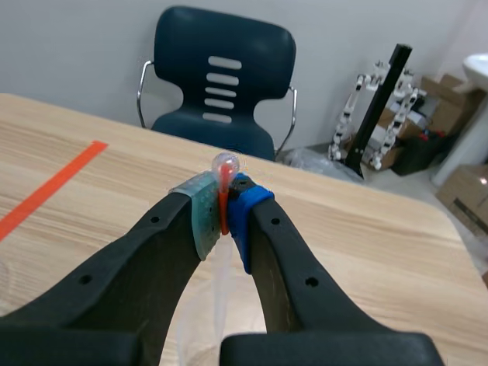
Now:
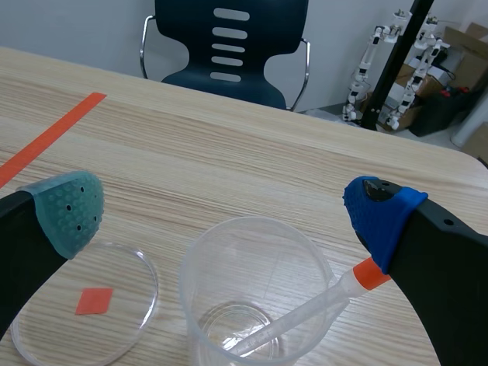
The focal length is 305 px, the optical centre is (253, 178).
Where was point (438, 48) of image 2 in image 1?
[415, 97]
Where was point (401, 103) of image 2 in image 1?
[383, 145]
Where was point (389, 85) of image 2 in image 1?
[371, 128]
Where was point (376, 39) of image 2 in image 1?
[359, 86]
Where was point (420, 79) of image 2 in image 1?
[400, 124]
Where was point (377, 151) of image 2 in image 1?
[353, 203]
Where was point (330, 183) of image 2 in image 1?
[308, 231]
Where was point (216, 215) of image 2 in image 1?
[205, 263]
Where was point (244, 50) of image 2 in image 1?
[235, 94]
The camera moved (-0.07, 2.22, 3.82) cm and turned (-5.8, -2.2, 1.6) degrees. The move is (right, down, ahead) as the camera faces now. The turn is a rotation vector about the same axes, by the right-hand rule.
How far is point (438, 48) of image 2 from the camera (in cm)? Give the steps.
Same point in image 1: (415, 97)
Lens distortion: small
Without the rotation = (415, 97) rotated by (5.8, 2.2, -1.6) degrees = (433, 56)
Shift in y = 56 − 48 = 8 px, too small to triangulate
Estimated depth ≈ 150.3 cm
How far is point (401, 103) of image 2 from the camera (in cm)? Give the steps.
Same point in image 1: (383, 145)
Lens distortion: small
Without the rotation = (383, 145) rotated by (5.8, 2.2, -1.6) degrees = (398, 108)
Shift in y = 108 − 103 = 5 px, too small to triangulate
Estimated depth ≈ 173.6 cm
